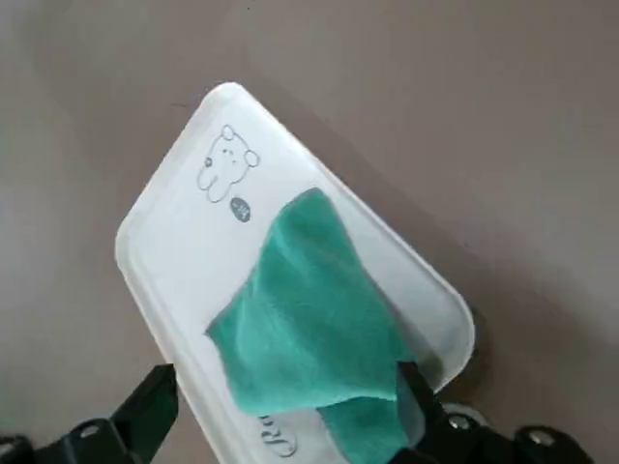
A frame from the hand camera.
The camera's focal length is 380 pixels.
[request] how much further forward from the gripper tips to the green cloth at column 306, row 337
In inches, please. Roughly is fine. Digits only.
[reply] 3
